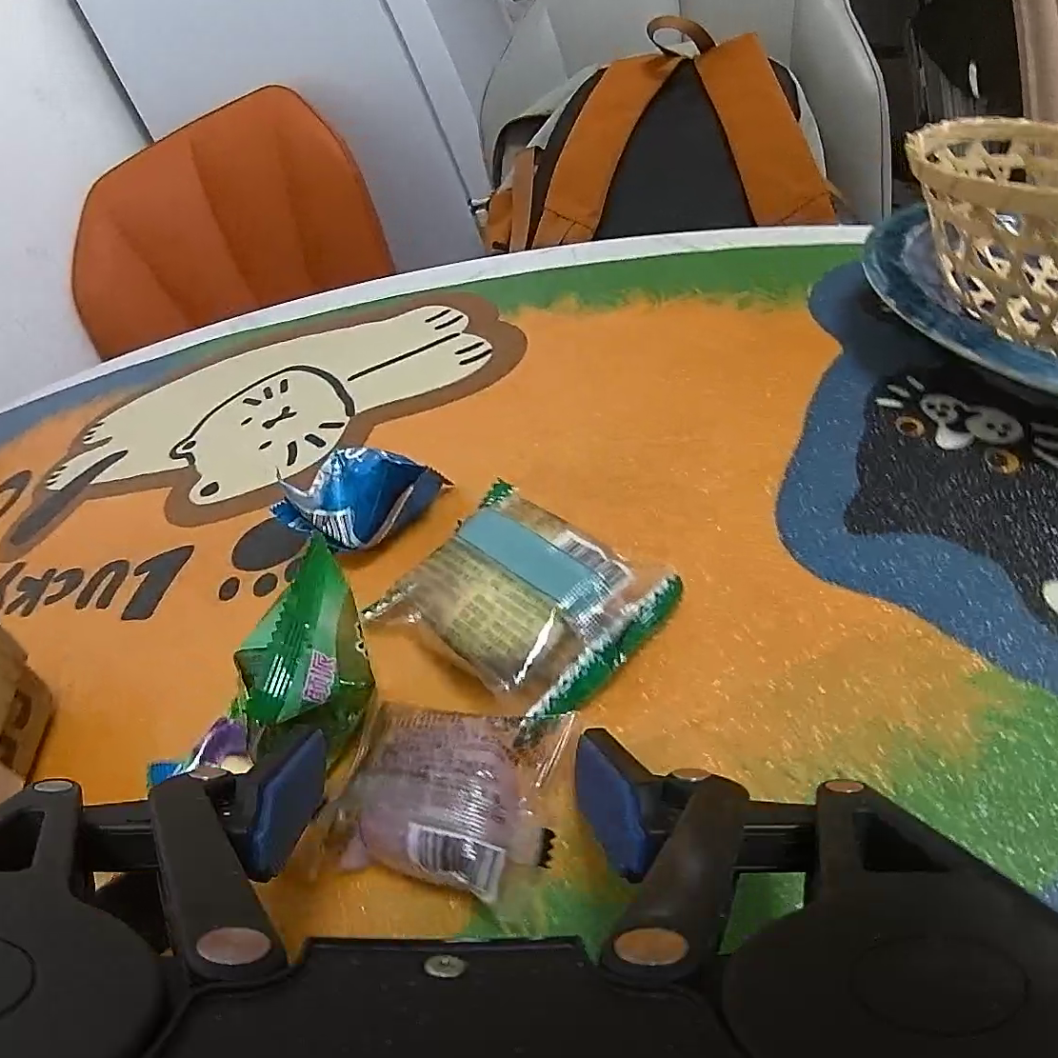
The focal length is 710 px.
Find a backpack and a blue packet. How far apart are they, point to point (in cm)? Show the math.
Backpack: at (653, 142), depth ≈ 53.3 cm
Blue packet: at (368, 495), depth ≈ 22.8 cm
Offset across the image ≈ 41.7 cm
Depth offset = 53.3 − 22.8 = 30.5 cm
Distance = √(offset across the image² + depth offset²) = √(41.7² + 30.5²) = 51.7 cm
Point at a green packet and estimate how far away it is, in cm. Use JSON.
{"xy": [305, 667], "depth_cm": 16.2}
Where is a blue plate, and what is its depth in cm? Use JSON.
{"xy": [902, 271], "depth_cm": 20.5}
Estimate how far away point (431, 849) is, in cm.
14.5
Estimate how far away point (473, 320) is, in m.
0.347
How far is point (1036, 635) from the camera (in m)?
0.135
